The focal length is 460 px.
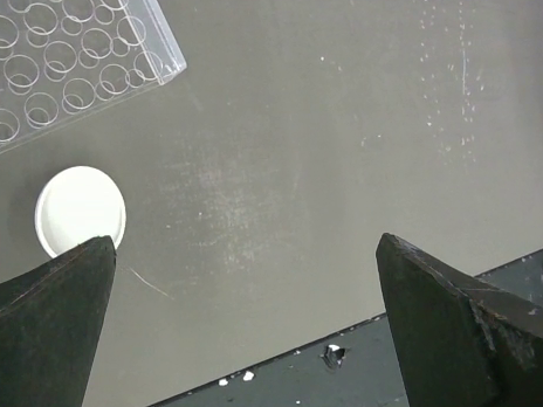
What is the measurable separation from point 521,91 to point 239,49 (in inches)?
11.47

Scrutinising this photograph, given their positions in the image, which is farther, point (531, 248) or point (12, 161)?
point (531, 248)

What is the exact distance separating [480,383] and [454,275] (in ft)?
0.09

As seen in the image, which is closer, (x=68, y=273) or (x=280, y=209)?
(x=68, y=273)

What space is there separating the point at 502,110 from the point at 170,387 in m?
0.36

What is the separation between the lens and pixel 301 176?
31.3 cm

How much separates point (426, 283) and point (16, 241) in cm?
20.3

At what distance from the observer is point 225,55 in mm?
285

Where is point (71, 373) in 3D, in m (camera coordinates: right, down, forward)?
(-0.050, 0.043, 0.112)

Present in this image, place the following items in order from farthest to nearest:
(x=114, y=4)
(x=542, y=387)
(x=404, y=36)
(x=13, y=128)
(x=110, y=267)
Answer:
(x=404, y=36) → (x=114, y=4) → (x=13, y=128) → (x=110, y=267) → (x=542, y=387)

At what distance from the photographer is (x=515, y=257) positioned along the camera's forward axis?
42.7 centimetres

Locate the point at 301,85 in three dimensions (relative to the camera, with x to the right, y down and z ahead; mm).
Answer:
(20, -81, 313)

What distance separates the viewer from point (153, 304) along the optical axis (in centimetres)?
26.2

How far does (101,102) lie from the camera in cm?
24.6

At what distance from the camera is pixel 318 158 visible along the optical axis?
0.32m

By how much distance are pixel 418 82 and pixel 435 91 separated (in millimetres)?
20

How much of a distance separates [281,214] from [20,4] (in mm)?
194

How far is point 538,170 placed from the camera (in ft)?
1.46

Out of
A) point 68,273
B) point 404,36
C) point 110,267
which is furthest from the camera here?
point 404,36

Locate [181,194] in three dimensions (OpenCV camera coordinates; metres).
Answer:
(-0.054, -0.005, 0.270)

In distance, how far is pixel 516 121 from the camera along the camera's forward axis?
16.97 inches

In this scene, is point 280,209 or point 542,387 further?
point 280,209

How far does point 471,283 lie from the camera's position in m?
0.10
